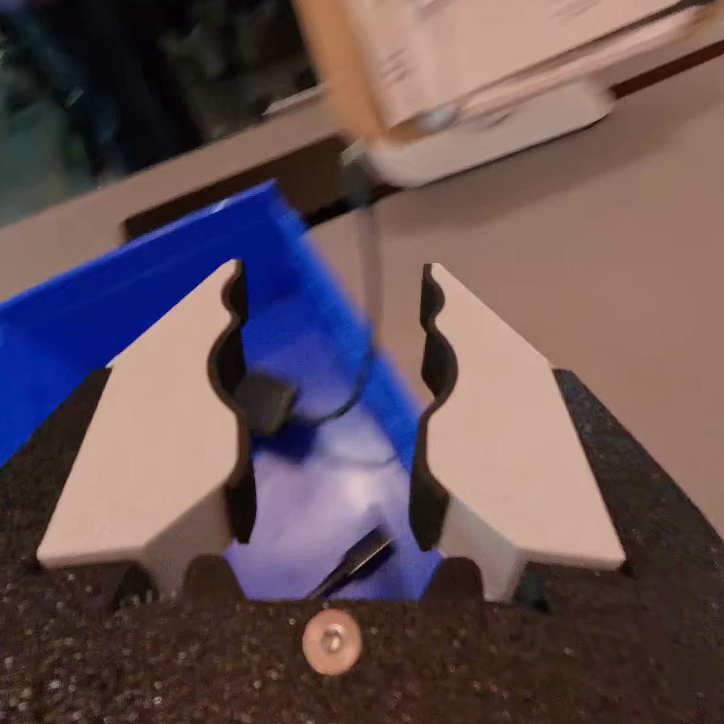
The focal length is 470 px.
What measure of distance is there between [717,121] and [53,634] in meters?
0.580

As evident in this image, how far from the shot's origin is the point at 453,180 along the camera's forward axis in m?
0.437

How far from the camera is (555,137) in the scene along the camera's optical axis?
0.446m

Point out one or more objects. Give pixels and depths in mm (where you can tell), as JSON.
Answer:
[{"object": "thin black cable", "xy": [345, 411]}, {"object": "blue bin", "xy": [137, 301], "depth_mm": 341}]

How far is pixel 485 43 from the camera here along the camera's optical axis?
0.314 metres

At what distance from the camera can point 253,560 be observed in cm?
30.9

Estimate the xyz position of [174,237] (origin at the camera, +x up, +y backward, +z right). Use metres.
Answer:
(0.089, -0.315, -0.131)

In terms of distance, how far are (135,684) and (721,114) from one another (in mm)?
585

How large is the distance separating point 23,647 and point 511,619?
0.054 metres

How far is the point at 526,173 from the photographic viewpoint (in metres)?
0.431

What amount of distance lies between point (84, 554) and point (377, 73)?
33.3 centimetres

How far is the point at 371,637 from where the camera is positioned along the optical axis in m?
0.054

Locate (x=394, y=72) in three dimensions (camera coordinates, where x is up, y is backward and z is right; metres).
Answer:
(0.201, -0.308, 0.022)

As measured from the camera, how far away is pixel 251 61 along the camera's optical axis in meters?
1.799

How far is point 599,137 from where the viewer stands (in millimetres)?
441
